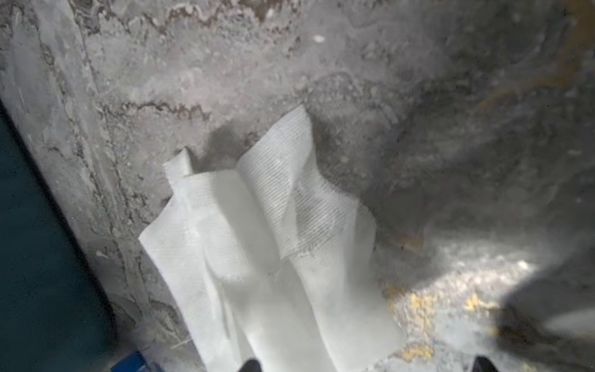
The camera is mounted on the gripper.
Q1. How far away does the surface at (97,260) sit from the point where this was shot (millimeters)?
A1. roughly 266 mm

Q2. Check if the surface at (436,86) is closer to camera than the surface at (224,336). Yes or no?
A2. yes

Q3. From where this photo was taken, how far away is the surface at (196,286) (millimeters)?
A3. roughly 169 mm

